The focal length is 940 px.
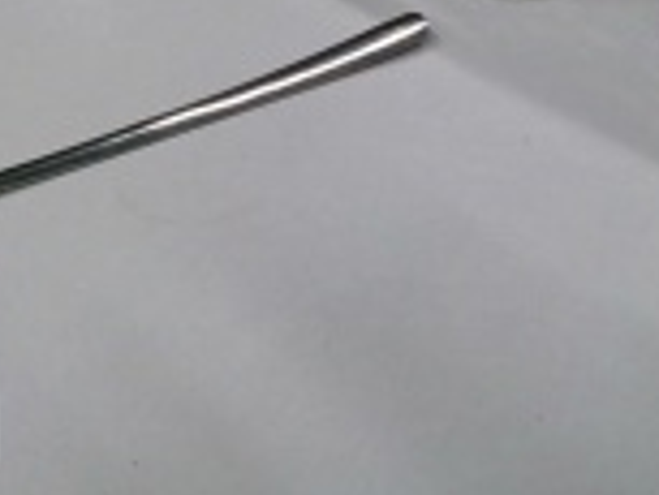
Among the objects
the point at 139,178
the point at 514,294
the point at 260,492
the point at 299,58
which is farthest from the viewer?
the point at 299,58

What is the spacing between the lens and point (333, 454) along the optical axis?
0.155m

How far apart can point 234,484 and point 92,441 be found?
0.026 meters

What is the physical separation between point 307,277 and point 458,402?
0.039 m

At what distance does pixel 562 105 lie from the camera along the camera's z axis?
0.206 m

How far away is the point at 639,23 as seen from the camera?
0.734 feet

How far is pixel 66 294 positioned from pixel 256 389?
44 millimetres

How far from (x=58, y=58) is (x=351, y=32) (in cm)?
7.3

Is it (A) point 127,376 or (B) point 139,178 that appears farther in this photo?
(B) point 139,178

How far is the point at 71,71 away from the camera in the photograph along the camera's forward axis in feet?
0.744

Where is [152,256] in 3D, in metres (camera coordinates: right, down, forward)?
(-0.035, 0.002, 0.185)

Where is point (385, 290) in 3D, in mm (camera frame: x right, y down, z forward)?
(10, 8, 176)

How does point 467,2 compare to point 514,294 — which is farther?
point 467,2

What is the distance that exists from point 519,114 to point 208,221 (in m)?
0.072

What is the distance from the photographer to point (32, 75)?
0.227 metres

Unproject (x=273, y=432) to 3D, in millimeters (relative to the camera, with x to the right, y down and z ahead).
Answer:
(-9, 31, 158)

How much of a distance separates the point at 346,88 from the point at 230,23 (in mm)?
40

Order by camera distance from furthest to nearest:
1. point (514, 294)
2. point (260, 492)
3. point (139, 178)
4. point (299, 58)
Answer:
point (299, 58) → point (139, 178) → point (514, 294) → point (260, 492)

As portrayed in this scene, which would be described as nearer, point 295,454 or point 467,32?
point 295,454

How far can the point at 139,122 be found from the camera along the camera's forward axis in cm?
21.1

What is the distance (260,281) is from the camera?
0.180 m

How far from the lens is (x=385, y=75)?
217mm

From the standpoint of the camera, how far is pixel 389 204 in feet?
0.624
